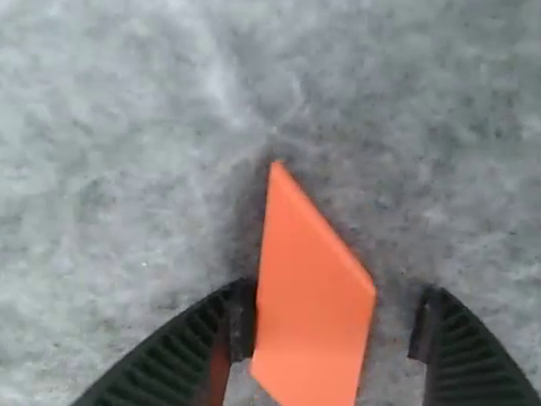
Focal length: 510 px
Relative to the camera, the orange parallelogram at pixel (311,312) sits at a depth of 4.4 in.
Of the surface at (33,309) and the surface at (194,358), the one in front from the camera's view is the surface at (194,358).
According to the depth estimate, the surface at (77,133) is 4.1 in from the camera.
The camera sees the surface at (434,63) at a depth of 3.8 in.
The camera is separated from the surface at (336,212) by 4.2 in.
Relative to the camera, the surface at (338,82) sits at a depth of 3.9 in.
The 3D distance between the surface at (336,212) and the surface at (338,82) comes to 1.1 in.
